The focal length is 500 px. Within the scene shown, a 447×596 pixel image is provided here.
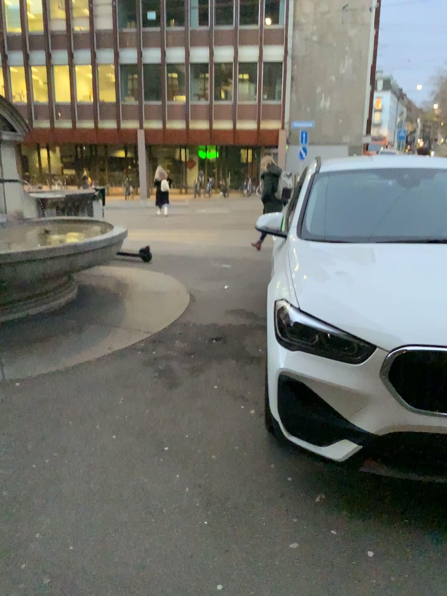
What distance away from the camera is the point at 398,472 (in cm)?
206

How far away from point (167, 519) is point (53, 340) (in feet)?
8.17

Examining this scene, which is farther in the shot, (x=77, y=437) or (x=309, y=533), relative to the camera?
(x=77, y=437)

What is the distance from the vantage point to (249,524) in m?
2.09

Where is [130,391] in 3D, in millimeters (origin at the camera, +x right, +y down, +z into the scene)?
(-618, 668, 3328)

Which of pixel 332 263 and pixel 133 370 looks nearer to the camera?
pixel 332 263

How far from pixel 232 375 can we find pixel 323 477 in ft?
4.27

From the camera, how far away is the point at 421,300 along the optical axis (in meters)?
2.15

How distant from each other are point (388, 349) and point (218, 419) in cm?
130

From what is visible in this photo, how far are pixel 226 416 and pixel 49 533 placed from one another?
1235 millimetres

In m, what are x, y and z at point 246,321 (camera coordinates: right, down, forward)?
(0.23, 0.29, 4.77)

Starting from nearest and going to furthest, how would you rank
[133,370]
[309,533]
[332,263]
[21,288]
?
1. [309,533]
2. [332,263]
3. [133,370]
4. [21,288]

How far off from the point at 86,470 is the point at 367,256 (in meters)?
1.82

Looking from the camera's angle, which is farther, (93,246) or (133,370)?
(93,246)

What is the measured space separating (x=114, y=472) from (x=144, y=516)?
1.22 feet

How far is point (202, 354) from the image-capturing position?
13.0 ft

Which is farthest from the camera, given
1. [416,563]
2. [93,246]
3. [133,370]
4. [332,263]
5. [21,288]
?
[93,246]

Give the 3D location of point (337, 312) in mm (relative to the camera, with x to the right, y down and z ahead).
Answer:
(502, 90, 2166)

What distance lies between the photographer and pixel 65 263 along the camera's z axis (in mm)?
4539

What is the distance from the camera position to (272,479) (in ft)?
7.81

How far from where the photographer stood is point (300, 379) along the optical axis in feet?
7.17

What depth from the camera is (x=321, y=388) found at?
2.13m

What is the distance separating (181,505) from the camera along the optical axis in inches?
86.7
